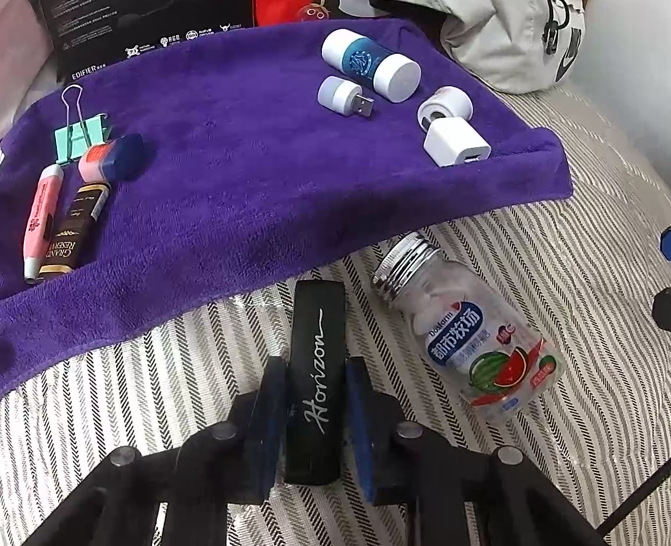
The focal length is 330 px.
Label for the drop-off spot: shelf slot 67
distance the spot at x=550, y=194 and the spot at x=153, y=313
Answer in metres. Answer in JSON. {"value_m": 0.242}
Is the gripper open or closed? Closed on an object
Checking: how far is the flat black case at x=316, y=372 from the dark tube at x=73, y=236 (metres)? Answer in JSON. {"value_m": 0.134}
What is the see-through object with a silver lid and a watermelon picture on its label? It is a small clear bottle with Chinese writing on its label.
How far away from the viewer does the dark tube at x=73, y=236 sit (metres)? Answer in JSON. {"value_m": 0.127}
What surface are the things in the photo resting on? They are on a striped fabric cover, partly covered by a purple towel.
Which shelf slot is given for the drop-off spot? Slot 67
